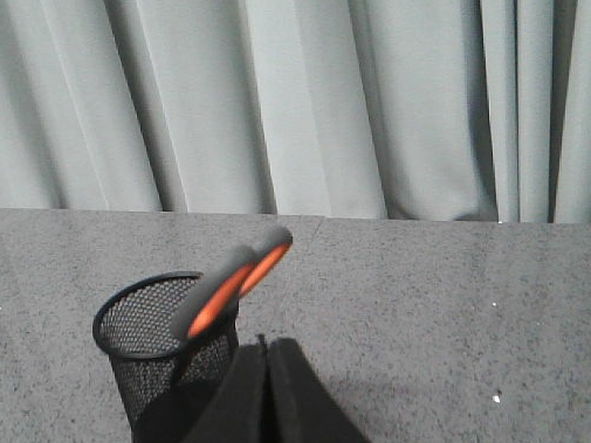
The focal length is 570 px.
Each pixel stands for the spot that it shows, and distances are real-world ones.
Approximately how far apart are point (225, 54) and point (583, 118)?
1.191 ft

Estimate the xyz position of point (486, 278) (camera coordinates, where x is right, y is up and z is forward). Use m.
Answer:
(0.166, -0.050, 0.511)

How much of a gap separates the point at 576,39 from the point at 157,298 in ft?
1.412

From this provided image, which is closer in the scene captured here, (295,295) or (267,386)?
(267,386)

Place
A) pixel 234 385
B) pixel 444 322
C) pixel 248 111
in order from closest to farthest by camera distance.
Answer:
pixel 234 385 → pixel 444 322 → pixel 248 111

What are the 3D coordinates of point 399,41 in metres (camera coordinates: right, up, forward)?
(0.104, 0.181, 0.586)

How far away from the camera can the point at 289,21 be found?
1.860 ft

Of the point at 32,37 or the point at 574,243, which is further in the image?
the point at 32,37

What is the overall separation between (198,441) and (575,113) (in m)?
0.572

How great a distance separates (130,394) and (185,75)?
1.306 feet

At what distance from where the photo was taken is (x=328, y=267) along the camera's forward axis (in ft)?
1.825

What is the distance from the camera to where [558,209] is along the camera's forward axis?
613 mm

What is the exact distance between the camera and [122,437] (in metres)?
0.383

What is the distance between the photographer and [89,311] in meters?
0.529

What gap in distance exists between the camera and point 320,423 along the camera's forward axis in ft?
0.263

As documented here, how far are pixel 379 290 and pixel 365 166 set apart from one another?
0.172m

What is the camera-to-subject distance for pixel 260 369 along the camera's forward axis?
9.7cm

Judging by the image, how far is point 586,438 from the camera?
35.0cm

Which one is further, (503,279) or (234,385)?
(503,279)

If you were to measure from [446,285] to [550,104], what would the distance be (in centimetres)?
21.2

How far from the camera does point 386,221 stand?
62.6 centimetres

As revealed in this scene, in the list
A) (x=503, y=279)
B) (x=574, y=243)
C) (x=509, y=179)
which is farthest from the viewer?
(x=509, y=179)

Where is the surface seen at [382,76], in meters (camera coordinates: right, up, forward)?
(0.090, 0.152, 0.609)
